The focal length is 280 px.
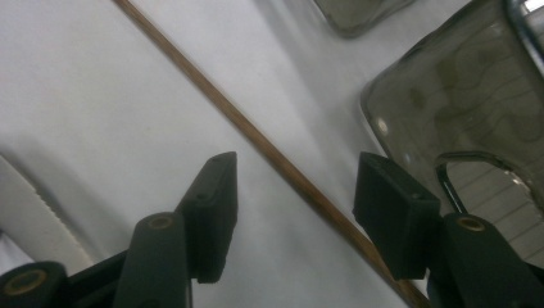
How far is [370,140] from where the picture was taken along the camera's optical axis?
0.417 ft

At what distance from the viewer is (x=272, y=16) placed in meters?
0.128

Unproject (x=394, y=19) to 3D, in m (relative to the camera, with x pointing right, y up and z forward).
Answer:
(0.057, 0.063, 0.129)

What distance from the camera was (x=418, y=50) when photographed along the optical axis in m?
0.078

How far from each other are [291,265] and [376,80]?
86mm

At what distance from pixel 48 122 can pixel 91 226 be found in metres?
0.050

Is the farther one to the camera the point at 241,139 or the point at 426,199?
the point at 241,139

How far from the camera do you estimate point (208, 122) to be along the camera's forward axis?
0.412ft

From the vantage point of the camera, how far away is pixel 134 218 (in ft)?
0.404

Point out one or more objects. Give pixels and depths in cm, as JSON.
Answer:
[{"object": "thin wooden chopstick", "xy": [270, 150], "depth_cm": 12.5}]

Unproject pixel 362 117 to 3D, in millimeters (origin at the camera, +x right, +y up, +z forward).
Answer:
(41, 17, 127)

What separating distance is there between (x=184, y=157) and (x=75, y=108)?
5.4 cm

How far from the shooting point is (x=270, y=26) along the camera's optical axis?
12.8cm

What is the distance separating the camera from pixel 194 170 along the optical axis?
12.5 cm

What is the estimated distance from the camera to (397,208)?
0.237ft

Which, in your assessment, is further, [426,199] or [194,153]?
[194,153]

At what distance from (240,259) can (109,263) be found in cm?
7.0
